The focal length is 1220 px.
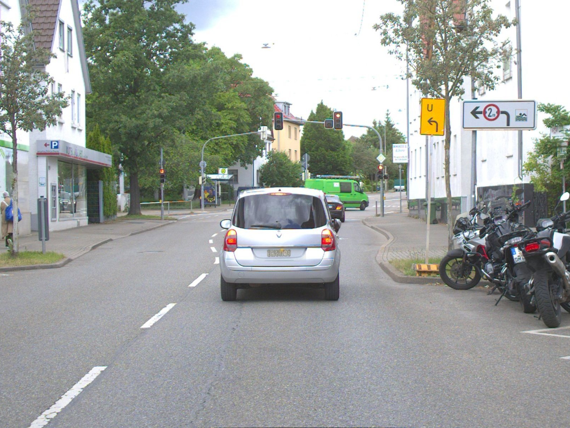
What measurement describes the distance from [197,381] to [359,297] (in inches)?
327

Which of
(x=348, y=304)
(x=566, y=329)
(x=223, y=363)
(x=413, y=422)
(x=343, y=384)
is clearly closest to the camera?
(x=413, y=422)

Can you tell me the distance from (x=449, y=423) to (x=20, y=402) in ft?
10.2

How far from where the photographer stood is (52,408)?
874cm

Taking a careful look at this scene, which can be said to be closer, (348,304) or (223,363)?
(223,363)

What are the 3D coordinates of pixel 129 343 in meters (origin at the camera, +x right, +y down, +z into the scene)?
(-1.57, 1.29, 12.31)

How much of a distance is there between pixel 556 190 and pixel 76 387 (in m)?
22.9

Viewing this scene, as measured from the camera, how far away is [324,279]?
16094 millimetres

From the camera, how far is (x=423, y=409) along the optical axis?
28.9 ft

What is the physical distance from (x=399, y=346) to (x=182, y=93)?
6659cm

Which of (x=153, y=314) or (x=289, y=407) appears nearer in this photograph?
(x=289, y=407)

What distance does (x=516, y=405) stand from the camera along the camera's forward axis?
8906 millimetres

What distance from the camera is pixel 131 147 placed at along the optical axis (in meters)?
73.0

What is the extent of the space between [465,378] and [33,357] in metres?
4.05

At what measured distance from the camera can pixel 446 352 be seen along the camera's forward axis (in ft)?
38.8

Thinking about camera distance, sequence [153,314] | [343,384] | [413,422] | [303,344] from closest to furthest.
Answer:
[413,422], [343,384], [303,344], [153,314]

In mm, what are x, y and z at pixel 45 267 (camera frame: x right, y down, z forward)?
(-5034, 1125, 25764)

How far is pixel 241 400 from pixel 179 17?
2664 inches

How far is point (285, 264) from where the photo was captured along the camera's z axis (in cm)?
1605

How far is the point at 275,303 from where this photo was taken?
16.8 m

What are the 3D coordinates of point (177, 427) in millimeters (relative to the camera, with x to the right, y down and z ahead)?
(-700, 1374, 7940)

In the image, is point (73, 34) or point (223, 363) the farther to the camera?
point (73, 34)

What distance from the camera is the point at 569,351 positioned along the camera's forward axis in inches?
470
